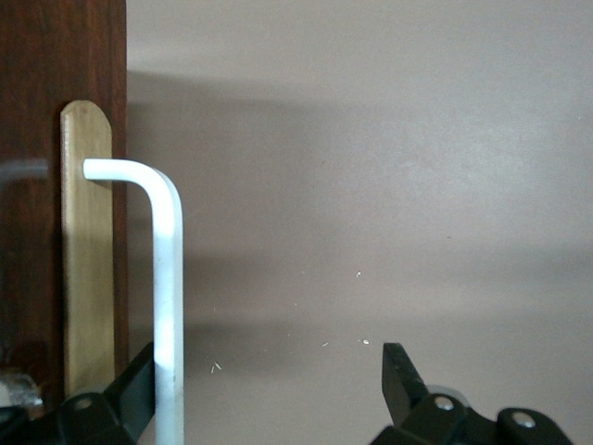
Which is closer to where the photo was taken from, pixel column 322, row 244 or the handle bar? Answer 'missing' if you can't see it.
The handle bar.
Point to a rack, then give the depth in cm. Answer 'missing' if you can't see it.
missing
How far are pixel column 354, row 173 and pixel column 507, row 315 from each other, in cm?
16.8 cm.
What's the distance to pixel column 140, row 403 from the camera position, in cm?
12.2 cm.
